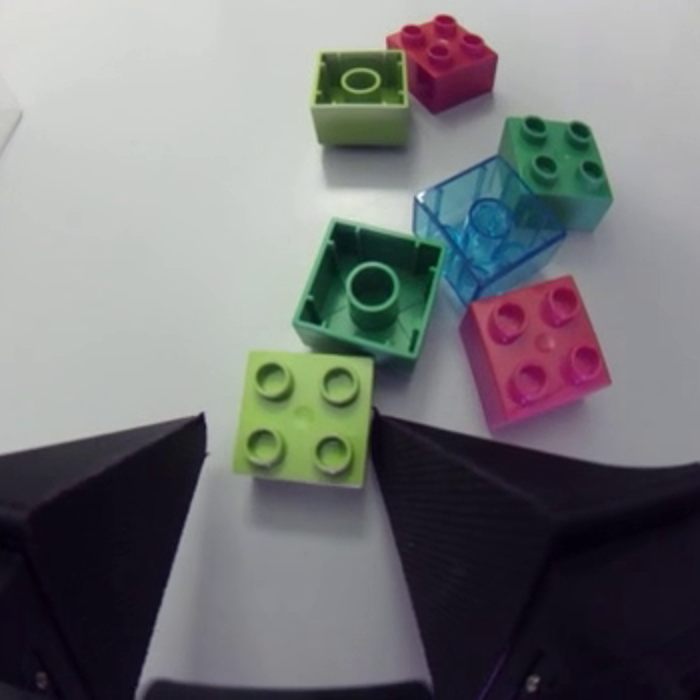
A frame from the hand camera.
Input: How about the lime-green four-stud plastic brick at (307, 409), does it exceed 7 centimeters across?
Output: nope
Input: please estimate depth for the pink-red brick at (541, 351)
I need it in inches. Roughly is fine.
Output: 4 inches or so.
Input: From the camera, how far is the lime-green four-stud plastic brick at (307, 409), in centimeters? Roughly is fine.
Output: 10 centimeters or so.
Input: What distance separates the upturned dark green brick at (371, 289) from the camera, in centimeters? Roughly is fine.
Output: That's 12 centimeters.
